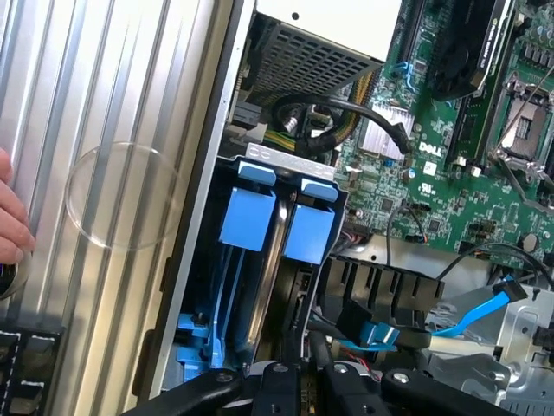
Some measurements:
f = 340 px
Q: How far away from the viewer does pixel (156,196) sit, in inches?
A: About 11.9 inches.
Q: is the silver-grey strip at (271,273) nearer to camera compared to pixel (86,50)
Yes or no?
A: Yes.
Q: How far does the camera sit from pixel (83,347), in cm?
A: About 29.8 centimeters.
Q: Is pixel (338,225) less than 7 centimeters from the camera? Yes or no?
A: No.
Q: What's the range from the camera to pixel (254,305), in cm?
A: About 17.3 centimeters.
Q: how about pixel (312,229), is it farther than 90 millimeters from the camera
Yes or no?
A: Yes.
